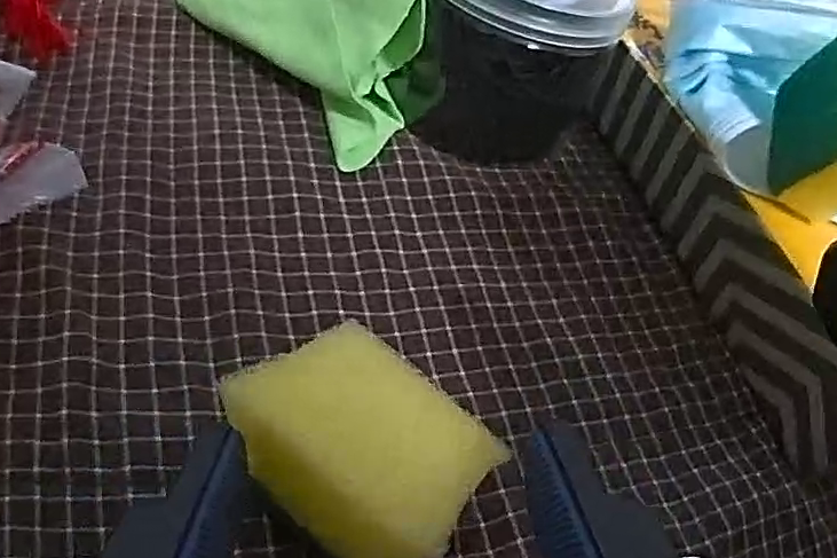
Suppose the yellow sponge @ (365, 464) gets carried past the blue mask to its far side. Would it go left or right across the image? right
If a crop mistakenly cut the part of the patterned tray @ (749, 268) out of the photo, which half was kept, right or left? left
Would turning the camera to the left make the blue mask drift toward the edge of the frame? yes
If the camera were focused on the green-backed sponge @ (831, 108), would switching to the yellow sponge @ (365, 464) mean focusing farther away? no
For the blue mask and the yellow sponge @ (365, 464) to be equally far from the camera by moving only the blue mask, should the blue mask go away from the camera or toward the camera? toward the camera
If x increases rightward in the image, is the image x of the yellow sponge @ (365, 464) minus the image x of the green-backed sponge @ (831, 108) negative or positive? negative
